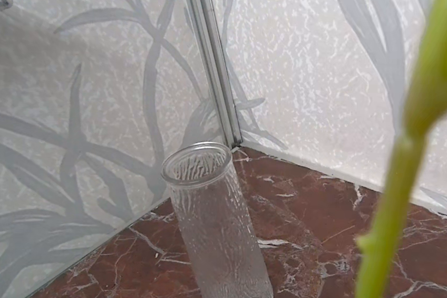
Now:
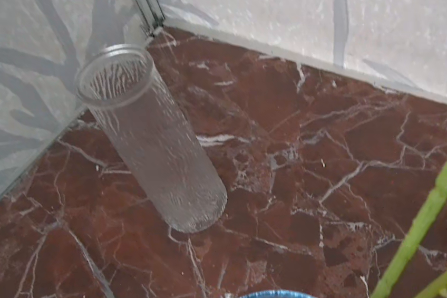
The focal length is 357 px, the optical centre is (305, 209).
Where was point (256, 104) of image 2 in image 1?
[313, 216]
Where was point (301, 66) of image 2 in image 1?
[359, 187]
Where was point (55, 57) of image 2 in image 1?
[146, 160]
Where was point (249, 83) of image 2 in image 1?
[308, 197]
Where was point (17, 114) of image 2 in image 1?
[102, 202]
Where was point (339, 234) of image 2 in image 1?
out of view
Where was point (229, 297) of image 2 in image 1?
out of view
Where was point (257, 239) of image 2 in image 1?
out of view
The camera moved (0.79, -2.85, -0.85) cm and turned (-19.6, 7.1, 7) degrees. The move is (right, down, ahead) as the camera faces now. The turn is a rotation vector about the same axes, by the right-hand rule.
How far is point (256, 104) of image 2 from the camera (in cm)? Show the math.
Same point in image 1: (313, 216)
Lens distortion: small, but non-square pixels can throw off triangulation
Depth ≈ 54.5 cm
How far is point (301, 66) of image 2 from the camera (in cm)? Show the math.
Same point in image 1: (359, 187)
Lens distortion: small, but non-square pixels can throw off triangulation
Depth ≈ 57.5 cm
